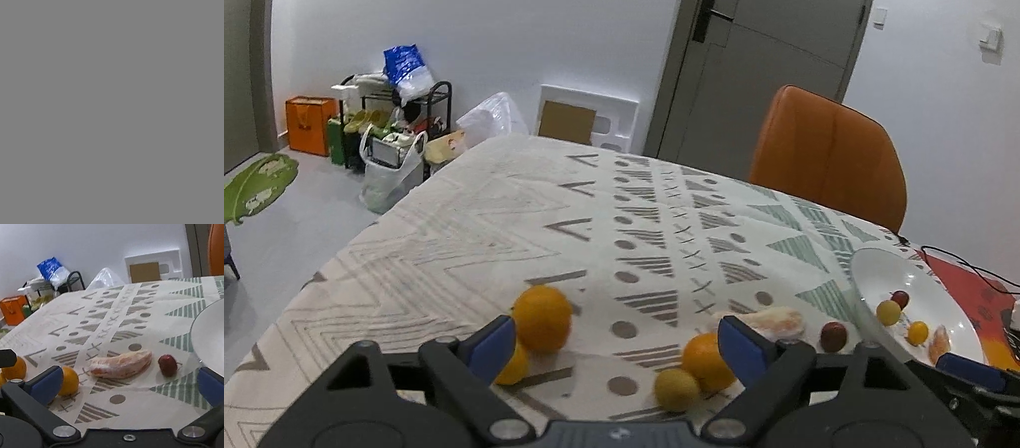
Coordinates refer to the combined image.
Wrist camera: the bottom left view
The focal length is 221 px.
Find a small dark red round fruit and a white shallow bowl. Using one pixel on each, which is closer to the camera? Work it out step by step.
Small dark red round fruit: pixel (167, 365), depth ≈ 24.9 cm
White shallow bowl: pixel (211, 315), depth ≈ 28.9 cm
Depths: 24.9 < 28.9
Closer to the camera: small dark red round fruit
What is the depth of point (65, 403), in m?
0.25
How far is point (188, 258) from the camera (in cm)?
164.8
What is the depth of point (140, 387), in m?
0.25
